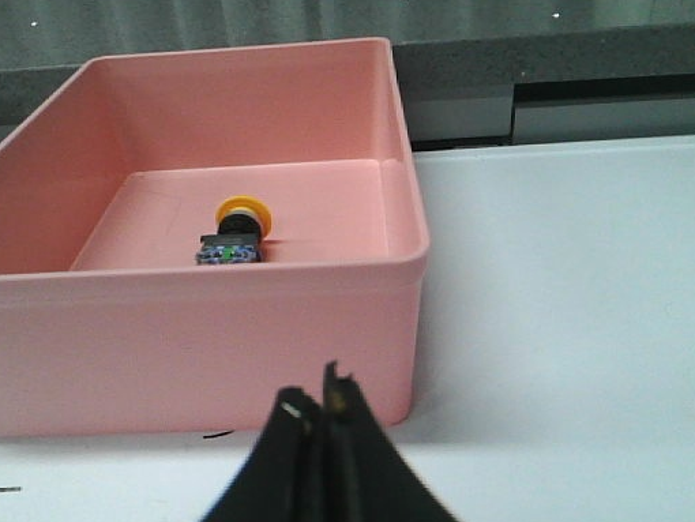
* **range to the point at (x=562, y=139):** 0.596 meters
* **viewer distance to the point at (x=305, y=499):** 0.083 meters
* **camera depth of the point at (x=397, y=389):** 0.310 meters
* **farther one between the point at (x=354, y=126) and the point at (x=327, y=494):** the point at (x=354, y=126)
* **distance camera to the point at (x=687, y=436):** 0.317 meters
